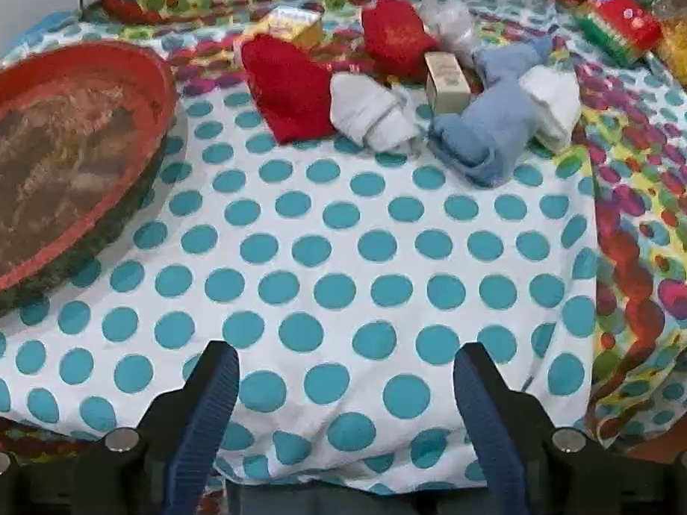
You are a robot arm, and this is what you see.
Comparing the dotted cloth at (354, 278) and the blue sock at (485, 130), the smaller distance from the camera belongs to the dotted cloth.
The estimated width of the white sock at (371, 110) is 4.7 cm.
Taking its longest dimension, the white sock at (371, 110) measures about 7.1 cm.
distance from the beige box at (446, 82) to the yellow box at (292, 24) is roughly 16.8 cm
